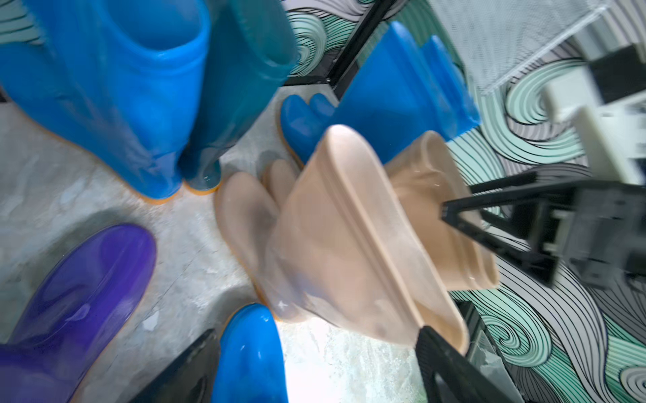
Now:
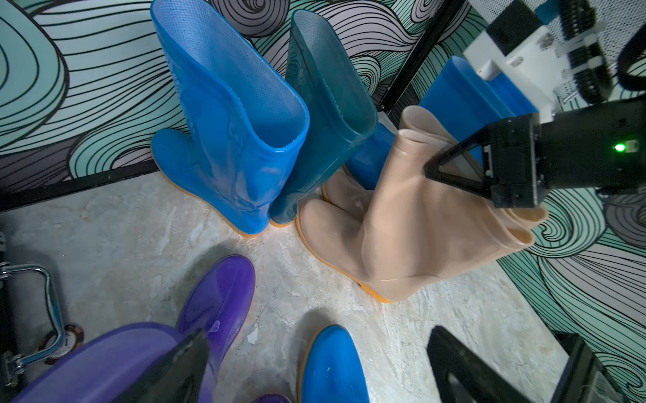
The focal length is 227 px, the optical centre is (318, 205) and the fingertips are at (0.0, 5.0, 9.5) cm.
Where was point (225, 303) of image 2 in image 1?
[105, 283]
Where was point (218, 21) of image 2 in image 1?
out of view
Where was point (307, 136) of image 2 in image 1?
[208, 52]
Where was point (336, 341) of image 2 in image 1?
[257, 318]
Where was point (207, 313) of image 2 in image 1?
[72, 294]
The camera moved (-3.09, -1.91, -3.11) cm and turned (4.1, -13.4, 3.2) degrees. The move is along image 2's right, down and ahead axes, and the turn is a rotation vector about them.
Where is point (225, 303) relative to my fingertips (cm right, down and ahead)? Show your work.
In image 1: (105, 283)
Lens distortion: small
Without the rotation = (105, 283) rotated by (-4.1, 13.4, -3.2) degrees = (188, 296)
Parallax in x = 188 - 225 = -37 px
Pixels from centre = 188 - 318 = -130 px
Depth = (focal length · move right - pixels from centre · move ahead) / parallax = (227 · (-3.09) - (-130) · (-3.11)) / (-37) = (-701.43 - 404.3) / (-37) = -1105.73 / (-37) = 29.9 cm
Right of the camera ≈ -12.3 cm
Down from the camera ≈ 12.1 cm
Offset = (right, down, depth) - fingertips = (-12.3, 12.1, 29.9) - (0.0, 5.0, 9.5) = (-12.3, 7.1, 20.4) cm
Is that point where the fingertips would close? no
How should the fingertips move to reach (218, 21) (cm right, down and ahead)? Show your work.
In image 1: out of view, so can't triangulate
Estimated depth ≈ 18.5 cm
Right of the camera ≈ -8.2 cm
Down from the camera ≈ -14.2 cm
Offset = (right, down, depth) - fingertips = (-8.2, -14.2, 18.5) - (0.0, 5.0, 9.5) = (-8.2, -19.2, 9.0) cm
Is that point where the fingertips would close? no
